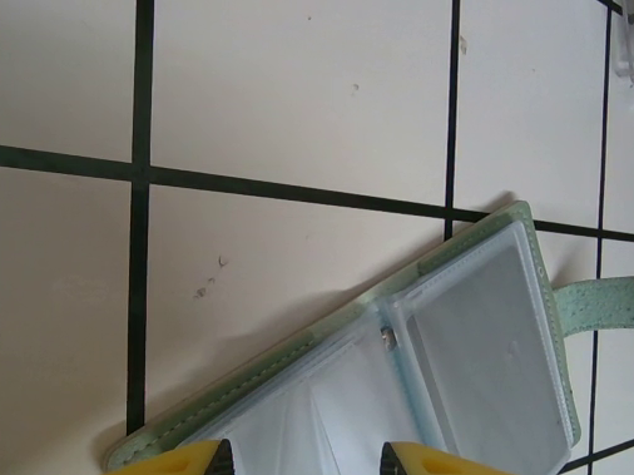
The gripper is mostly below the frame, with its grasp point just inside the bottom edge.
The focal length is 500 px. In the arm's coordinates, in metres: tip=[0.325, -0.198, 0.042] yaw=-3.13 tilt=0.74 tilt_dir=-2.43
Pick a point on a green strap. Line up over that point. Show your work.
Green strap: at (623, 308)
Going straight down, the gripper lands at: (234, 425)
Gap right in the image ≈ 0.157 m
Gap up in the image ≈ 0.023 m
Image right, in the arm's axes = (cos(yaw), sin(yaw)) = (cos(-3.13), sin(-3.13)) = (-1.000, -0.012)
Image up, in the arm's axes = (-sin(yaw), cos(yaw)) = (0.012, -1.000)
Move = gap right × image right + gap up × image up = 0.157 × (-1.000, -0.012) + 0.023 × (0.012, -1.000) = (-0.157, -0.025) m
New position = tip + move = (0.325, -0.198) + (-0.157, -0.025) = (0.168, -0.223) m
Length of the move = √((-0.157)² + (-0.025)²) = 0.159 m
Lined up before moving (within 0.02 m)? 0.159 ≥ 0.02, so no
